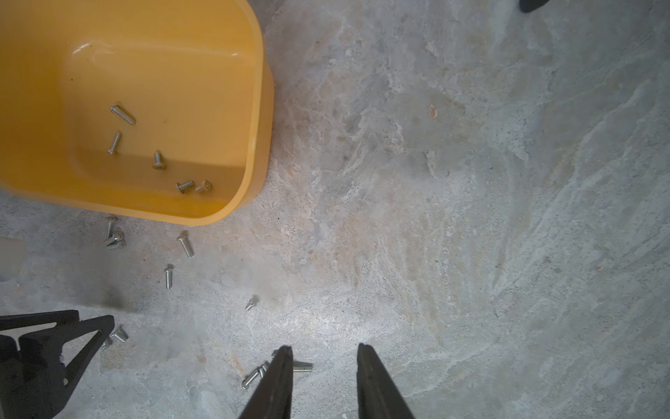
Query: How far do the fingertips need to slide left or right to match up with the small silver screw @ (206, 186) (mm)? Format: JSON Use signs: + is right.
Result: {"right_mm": -124}
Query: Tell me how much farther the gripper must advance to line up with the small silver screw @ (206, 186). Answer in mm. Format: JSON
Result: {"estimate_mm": 167}
